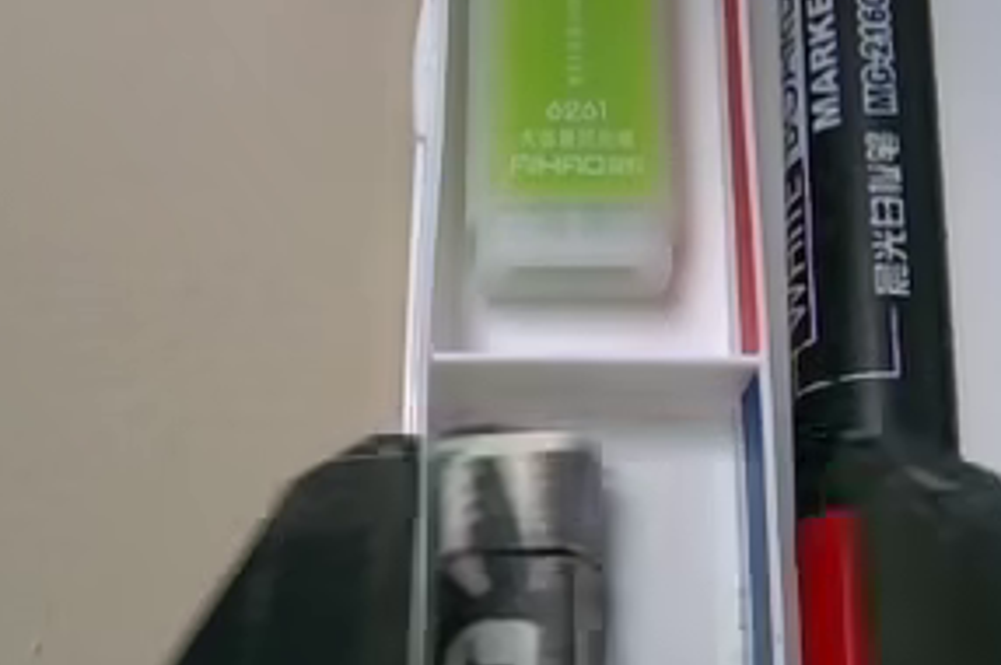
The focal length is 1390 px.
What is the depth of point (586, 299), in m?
0.160
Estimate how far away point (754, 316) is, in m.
0.155
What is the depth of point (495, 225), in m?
0.159
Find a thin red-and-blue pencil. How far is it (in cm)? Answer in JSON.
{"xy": [757, 621], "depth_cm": 14.8}
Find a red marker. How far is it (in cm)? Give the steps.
Position in the image: (859, 316)
Edge pixels: (790, 328), (951, 322)
Size in the image = √((951 - 790)² + (328 - 322)²) = 161 px
Real size ≈ 1.7 cm
Depth = focal length · real size / size in the image = 1390 · 1.7 / 161 = 14.7 cm
